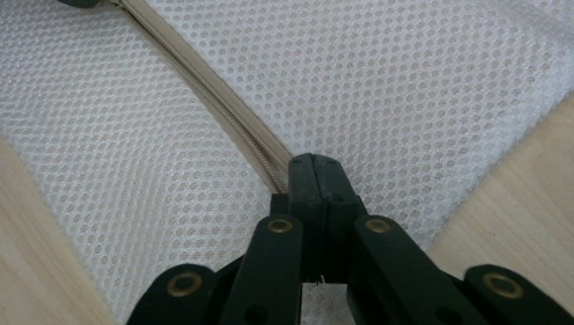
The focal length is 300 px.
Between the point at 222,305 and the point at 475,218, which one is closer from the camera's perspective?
the point at 222,305

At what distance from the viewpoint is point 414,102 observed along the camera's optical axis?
0.371 ft

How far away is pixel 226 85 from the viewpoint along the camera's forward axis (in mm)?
121

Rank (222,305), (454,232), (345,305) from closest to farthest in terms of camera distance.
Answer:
1. (222,305)
2. (345,305)
3. (454,232)

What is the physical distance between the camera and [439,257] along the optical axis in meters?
0.10

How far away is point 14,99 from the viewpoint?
0.13m

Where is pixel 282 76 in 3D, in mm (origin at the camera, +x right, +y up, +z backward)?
(-2, 35, -120)

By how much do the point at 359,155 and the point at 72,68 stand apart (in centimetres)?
13.2

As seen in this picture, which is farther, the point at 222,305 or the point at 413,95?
the point at 413,95

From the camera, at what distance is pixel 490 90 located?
4.37 inches

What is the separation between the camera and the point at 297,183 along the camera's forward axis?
0.08 m

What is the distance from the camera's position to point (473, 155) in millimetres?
108

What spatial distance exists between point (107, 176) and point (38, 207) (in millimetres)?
31

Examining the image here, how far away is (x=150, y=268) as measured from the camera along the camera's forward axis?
110mm

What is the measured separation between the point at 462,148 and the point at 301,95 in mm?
64

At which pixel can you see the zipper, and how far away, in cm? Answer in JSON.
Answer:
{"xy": [203, 75], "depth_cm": 12.4}

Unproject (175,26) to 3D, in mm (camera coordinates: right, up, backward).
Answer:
(-49, 60, -128)

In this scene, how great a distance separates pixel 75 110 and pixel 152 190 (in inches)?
2.08
